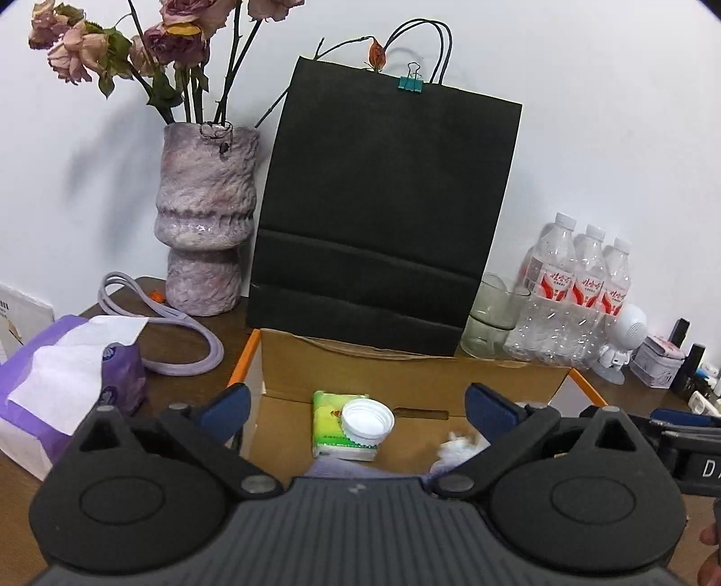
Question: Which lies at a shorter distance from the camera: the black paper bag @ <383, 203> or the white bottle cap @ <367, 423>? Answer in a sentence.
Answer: In the comparison between the black paper bag @ <383, 203> and the white bottle cap @ <367, 423>, the closer to the camera is the white bottle cap.

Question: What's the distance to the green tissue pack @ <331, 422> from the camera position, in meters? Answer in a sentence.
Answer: The distance between the camera and the green tissue pack @ <331, 422> comes out to 0.259 m.

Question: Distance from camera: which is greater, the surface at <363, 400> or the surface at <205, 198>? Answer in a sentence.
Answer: Out of the surface at <363, 400> and the surface at <205, 198>, the one further from the camera is the surface at <205, 198>.

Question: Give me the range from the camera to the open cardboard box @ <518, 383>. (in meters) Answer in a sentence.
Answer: From where the picture was taken, the open cardboard box @ <518, 383> is about 0.306 m away.

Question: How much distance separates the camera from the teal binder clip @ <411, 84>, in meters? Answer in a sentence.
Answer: The teal binder clip @ <411, 84> sits 0.303 m from the camera.

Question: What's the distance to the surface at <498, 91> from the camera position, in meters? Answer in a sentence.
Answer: The surface at <498, 91> lies at roughly 0.369 m from the camera.

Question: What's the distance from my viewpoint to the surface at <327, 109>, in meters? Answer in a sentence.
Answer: The camera is separated from the surface at <327, 109> by 0.309 m.

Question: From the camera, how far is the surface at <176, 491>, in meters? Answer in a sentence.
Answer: The surface at <176, 491> has a depth from the camera of 0.051 m.

